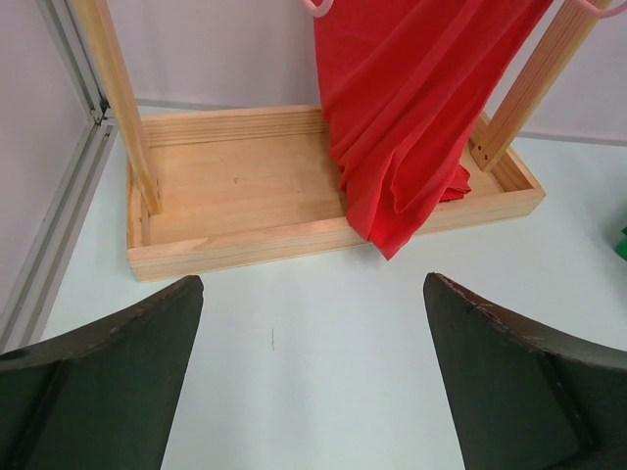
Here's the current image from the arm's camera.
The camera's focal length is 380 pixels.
<question>from the fingertips, is the red garment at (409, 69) under 4.7 in away</question>
<answer>No</answer>
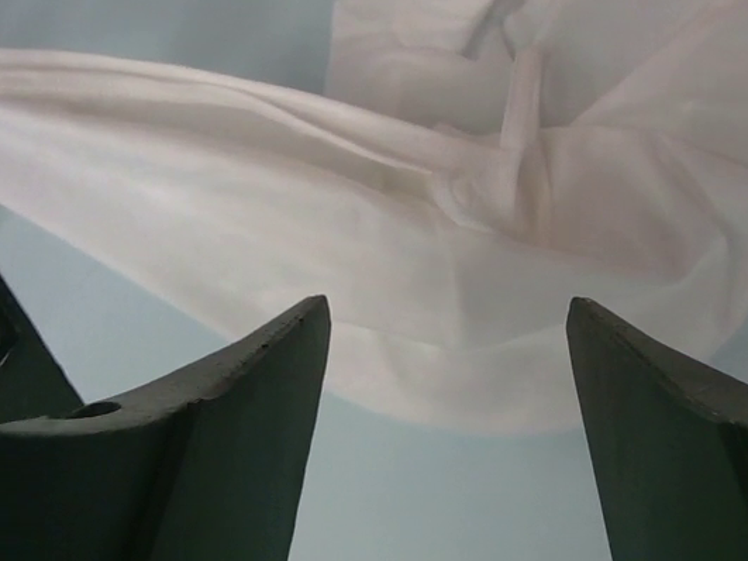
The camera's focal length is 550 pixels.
<question>from the fingertips, is the fabric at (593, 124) under 10 in away</question>
<answer>Yes</answer>
